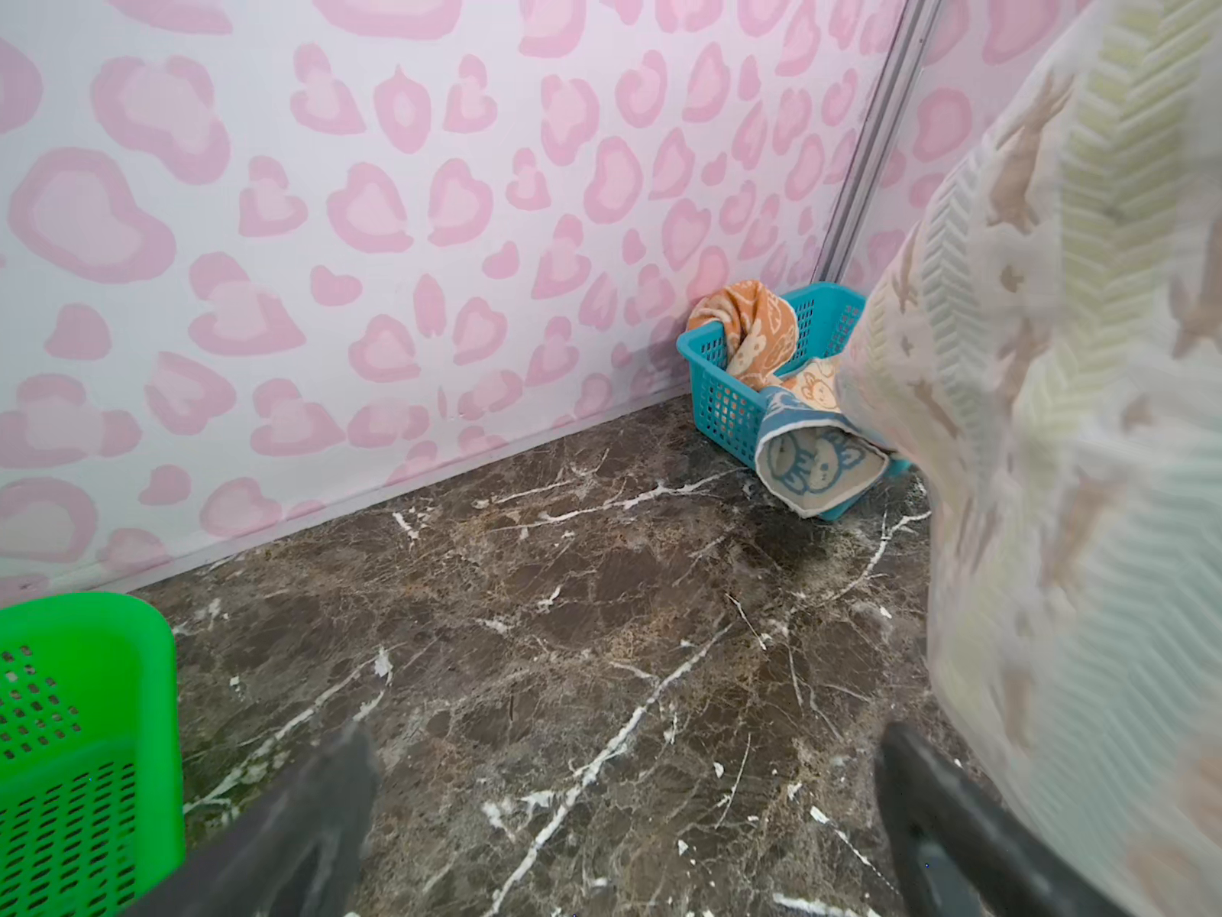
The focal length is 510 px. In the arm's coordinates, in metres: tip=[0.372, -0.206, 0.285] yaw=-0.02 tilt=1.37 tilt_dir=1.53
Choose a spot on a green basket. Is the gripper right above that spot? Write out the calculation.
Green basket: at (45, 829)
Spot straight below the gripper: below the picture
Error right in the picture ≈ -0.292 m
Error up in the picture ≈ 0.066 m
Picture right, in the arm's axes = (cos(yaw), sin(yaw)) = (cos(-0.02), sin(-0.02)) = (1.000, -0.020)
Picture up, in the arm's axes = (-sin(yaw), cos(yaw)) = (0.020, 1.000)
Move = error right × picture right + error up × picture up = -0.292 × (1.000, -0.020) + 0.066 × (0.020, 1.000) = (-0.291, 0.072) m
Target = tip + move = (0.372, -0.206) + (-0.291, 0.072) = (0.081, -0.134) m
Length of the move = √((-0.291)² + 0.072²) = 0.300 m
Lined up (within 0.02 m)? 0.300 ≥ 0.02, so no
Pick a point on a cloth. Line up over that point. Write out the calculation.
Cloth: at (819, 463)
Spot straight below the gripper: below the picture
Error right in the picture ≈ 0.196 m
Error up in the picture ≈ 0.302 m
Picture right, in the arm's axes = (cos(yaw), sin(yaw)) = (cos(-0.02), sin(-0.02)) = (1.000, -0.020)
Picture up, in the arm's axes = (-sin(yaw), cos(yaw)) = (0.020, 1.000)
Move = error right × picture right + error up × picture up = 0.196 × (1.000, -0.020) + 0.302 × (0.020, 1.000) = (0.202, 0.298) m
Target = tip + move = (0.372, -0.206) + (0.202, 0.298) = (0.574, 0.092) m
Length of the move = √(0.202² + 0.298²) = 0.360 m
Already lined up (within 0.02 m)? 0.360 ≥ 0.02, so no
